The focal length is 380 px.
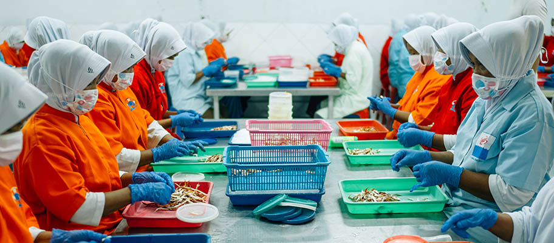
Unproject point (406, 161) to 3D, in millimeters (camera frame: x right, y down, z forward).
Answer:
(722, 222, 2123)

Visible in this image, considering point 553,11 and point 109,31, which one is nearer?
point 109,31

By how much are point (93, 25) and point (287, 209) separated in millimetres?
6077

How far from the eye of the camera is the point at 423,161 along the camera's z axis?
217cm

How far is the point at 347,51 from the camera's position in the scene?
5012 millimetres

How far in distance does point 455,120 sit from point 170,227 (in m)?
1.86

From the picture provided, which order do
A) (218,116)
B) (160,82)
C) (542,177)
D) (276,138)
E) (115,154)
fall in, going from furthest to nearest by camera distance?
(218,116) > (160,82) > (276,138) > (115,154) > (542,177)

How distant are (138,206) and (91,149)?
1.18 ft

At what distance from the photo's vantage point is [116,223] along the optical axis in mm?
1853

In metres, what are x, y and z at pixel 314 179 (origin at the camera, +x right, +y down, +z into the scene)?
(0.19, 0.29, 1.91)

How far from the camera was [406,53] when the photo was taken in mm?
5523

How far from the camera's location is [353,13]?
6.74 m

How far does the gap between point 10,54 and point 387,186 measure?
20.4 feet

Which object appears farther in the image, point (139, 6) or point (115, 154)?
point (139, 6)

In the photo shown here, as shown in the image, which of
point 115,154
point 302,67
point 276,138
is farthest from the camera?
point 302,67

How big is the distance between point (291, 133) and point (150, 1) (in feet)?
16.3

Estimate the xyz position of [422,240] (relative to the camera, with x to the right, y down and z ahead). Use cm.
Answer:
(57, 47, 150)

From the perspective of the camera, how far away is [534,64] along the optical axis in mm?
1955

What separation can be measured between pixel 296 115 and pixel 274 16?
1816mm

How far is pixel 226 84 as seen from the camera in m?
4.93

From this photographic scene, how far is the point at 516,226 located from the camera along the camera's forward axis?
147cm

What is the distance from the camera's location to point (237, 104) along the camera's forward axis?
242 inches

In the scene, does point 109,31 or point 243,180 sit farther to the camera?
point 109,31
